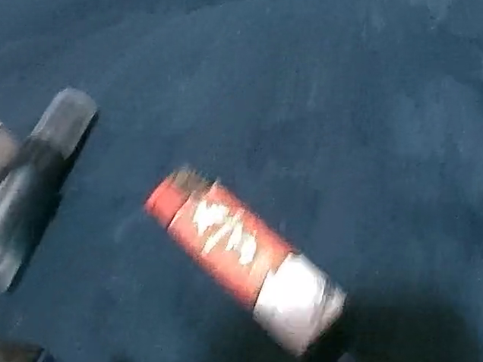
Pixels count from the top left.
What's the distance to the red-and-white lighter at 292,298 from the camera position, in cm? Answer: about 15.1 centimetres
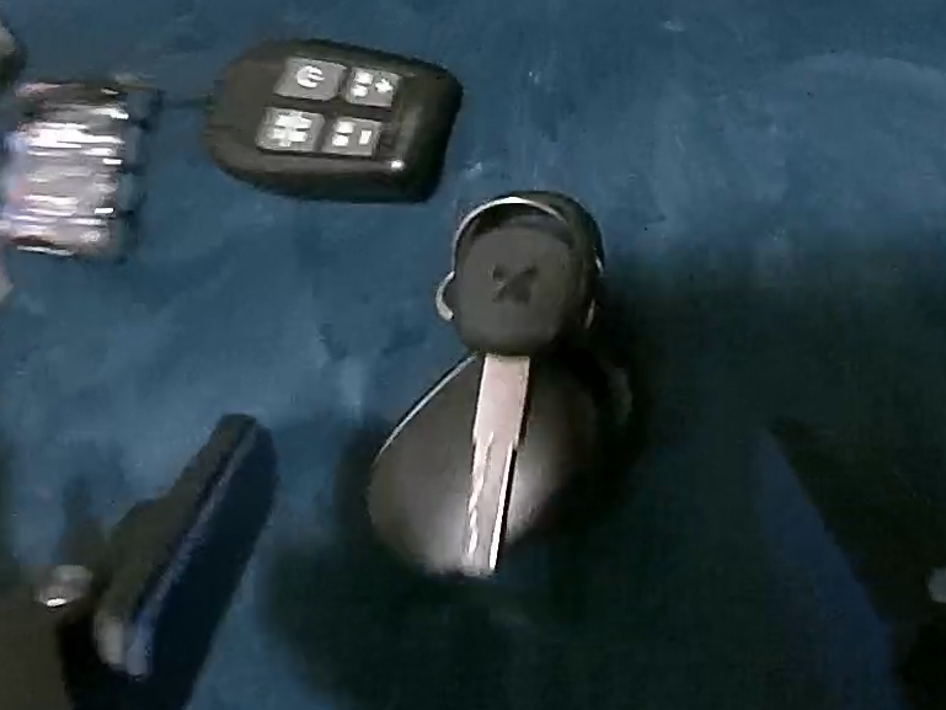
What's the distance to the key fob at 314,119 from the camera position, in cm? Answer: about 15.7 centimetres
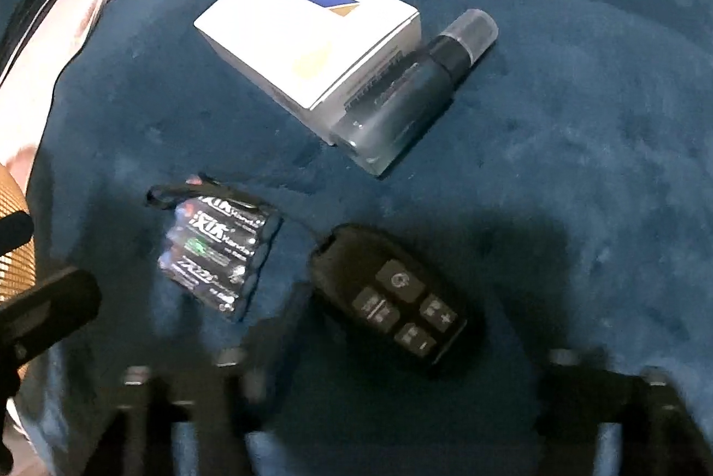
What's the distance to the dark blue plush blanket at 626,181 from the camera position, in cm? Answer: about 12.0 centimetres
